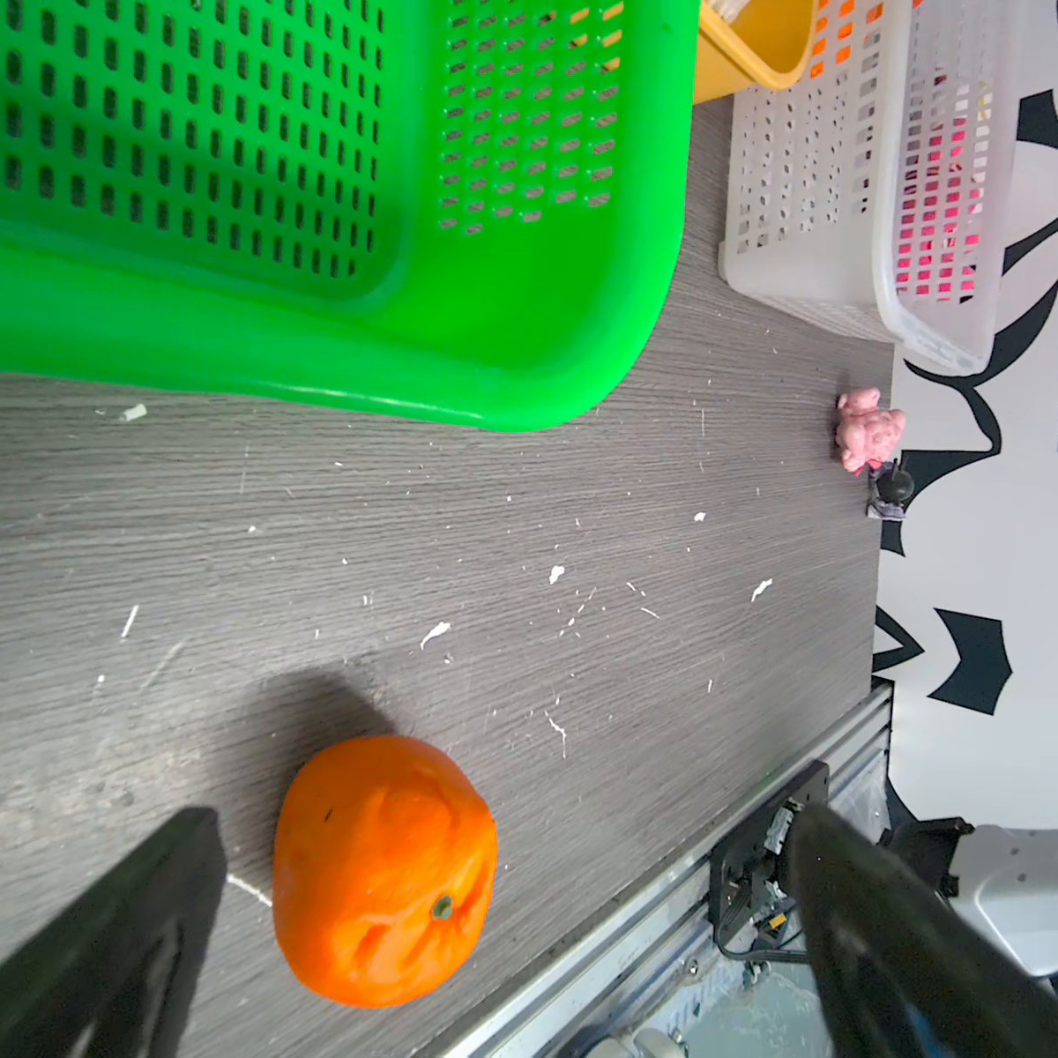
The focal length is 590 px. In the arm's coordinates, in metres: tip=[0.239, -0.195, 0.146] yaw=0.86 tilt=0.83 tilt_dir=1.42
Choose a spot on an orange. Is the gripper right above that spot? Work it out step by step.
Orange: at (384, 828)
Spot straight below the gripper: (220, 656)
Gap right in the picture ≈ 0.029 m
Gap up in the picture ≈ -0.044 m
Picture right, in the arm's axes = (cos(yaw), sin(yaw)) = (cos(0.86), sin(0.86)) = (0.652, 0.758)
Picture up, in the arm's axes = (-sin(yaw), cos(yaw)) = (-0.758, 0.652)
Move = gap right × picture right + gap up × picture up = 0.029 × (0.652, 0.758) + (-0.044) × (-0.758, 0.652) = (0.052, -0.007) m
Goal = tip + move = (0.239, -0.195) + (0.052, -0.007) = (0.291, -0.202) m
Distance to move = √(0.052² + (-0.007)²) = 0.052 m
Lined up (within 0.02 m)? 0.052 ≥ 0.02, so no
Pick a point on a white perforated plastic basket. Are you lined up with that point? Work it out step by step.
White perforated plastic basket: at (867, 156)
Spot straight below the gripper: (220, 656)
Gap right in the picture ≈ 0.263 m
Gap up in the picture ≈ 0.192 m
Picture right, in the arm's axes = (cos(yaw), sin(yaw)) = (cos(0.86), sin(0.86)) = (0.652, 0.758)
Picture up, in the arm's axes = (-sin(yaw), cos(yaw)) = (-0.758, 0.652)
Move = gap right × picture right + gap up × picture up = 0.263 × (0.652, 0.758) + 0.192 × (-0.758, 0.652) = (0.026, 0.325) m
Goal = tip + move = (0.239, -0.195) + (0.026, 0.325) = (0.265, 0.130) m
Distance to move = √(0.026² + 0.325²) = 0.326 m
Lined up (within 0.02 m)? 0.326 ≥ 0.02, so no
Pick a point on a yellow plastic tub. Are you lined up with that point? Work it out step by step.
Yellow plastic tub: at (749, 53)
Spot straight below the gripper: (220, 656)
Gap right in the picture ≈ 0.202 m
Gap up in the picture ≈ 0.223 m
Picture right, in the arm's axes = (cos(yaw), sin(yaw)) = (cos(0.86), sin(0.86)) = (0.652, 0.758)
Picture up, in the arm's axes = (-sin(yaw), cos(yaw)) = (-0.758, 0.652)
Move = gap right × picture right + gap up × picture up = 0.202 × (0.652, 0.758) + 0.223 × (-0.758, 0.652) = (-0.037, 0.299) m
Goal = tip + move = (0.239, -0.195) + (-0.037, 0.299) = (0.202, 0.104) m
Distance to move = √((-0.037)² + 0.299²) = 0.301 m
Lined up (within 0.02 m)? 0.301 ≥ 0.02, so no
